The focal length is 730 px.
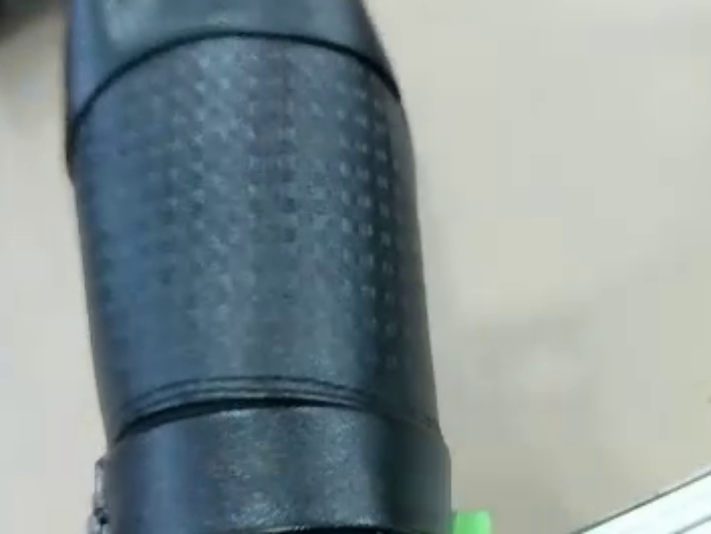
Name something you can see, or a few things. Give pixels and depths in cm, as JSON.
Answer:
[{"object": "held shoe", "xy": [242, 267], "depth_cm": 11.9}]

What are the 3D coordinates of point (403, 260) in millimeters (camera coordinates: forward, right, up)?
(132, 9, 1)

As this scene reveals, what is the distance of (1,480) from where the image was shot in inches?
14.38

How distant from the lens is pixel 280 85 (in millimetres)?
130

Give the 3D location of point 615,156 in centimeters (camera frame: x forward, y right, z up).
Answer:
(34.6, 12.7, 5.7)

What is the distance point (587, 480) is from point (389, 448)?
25.0 cm

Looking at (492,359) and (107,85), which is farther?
(492,359)

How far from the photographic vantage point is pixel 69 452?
0.362 metres

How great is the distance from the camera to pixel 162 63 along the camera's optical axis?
0.133m

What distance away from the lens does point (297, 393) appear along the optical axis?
11.3 centimetres

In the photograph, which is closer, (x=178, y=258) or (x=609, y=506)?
(x=178, y=258)

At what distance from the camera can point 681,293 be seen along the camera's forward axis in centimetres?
33.4

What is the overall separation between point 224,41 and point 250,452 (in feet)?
0.244

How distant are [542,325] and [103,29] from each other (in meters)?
0.257

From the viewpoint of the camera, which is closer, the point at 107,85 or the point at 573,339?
the point at 107,85

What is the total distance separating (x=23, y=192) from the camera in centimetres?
38.2

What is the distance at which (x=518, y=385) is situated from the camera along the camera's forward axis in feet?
1.110
